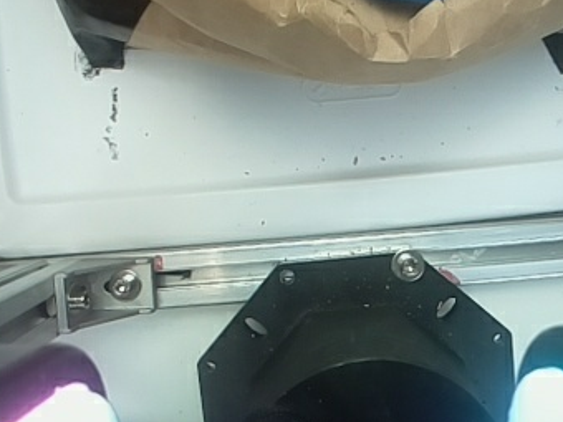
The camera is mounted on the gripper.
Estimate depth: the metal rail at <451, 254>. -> 312 mm
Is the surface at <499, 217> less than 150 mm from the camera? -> no
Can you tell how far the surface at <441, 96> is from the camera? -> 308 mm
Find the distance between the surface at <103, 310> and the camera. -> 325 mm
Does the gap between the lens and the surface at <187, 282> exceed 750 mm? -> no
